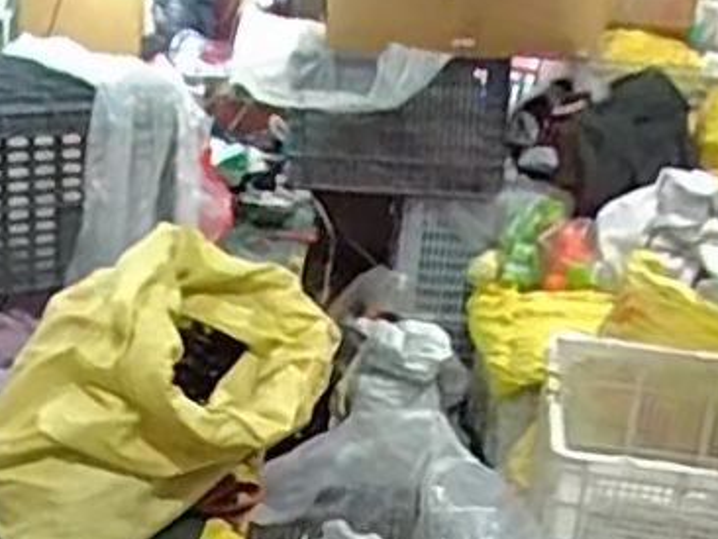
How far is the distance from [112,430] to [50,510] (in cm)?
10.5

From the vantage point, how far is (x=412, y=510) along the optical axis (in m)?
2.043

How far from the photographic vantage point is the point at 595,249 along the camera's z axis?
2500 mm

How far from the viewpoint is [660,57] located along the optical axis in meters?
1.889

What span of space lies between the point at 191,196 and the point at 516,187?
958 millimetres

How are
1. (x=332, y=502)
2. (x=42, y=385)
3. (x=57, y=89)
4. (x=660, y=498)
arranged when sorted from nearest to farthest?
1. (x=42, y=385)
2. (x=57, y=89)
3. (x=660, y=498)
4. (x=332, y=502)

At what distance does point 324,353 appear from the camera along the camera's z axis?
1311 mm

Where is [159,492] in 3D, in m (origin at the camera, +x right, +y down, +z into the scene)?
(-0.214, 0.241, 1.184)

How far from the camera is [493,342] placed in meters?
2.645

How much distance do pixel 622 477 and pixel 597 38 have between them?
0.705m

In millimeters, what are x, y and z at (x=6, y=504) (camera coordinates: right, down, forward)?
(-368, 246, 1142)

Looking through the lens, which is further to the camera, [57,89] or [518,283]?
[518,283]

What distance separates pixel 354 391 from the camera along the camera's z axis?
2.529 metres

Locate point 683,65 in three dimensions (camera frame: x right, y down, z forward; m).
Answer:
(0.559, -0.351, 1.958)

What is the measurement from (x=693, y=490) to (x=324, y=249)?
1073mm

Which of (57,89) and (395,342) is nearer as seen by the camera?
(57,89)

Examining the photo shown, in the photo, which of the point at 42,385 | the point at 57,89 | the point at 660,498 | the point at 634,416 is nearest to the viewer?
the point at 42,385

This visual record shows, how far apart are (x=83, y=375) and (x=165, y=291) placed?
131 mm

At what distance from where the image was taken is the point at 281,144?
7.276 ft

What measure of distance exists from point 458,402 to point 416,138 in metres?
0.939

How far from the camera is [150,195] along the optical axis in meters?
1.533

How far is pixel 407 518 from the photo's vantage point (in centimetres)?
206.0

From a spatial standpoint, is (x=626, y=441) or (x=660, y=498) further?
(x=626, y=441)
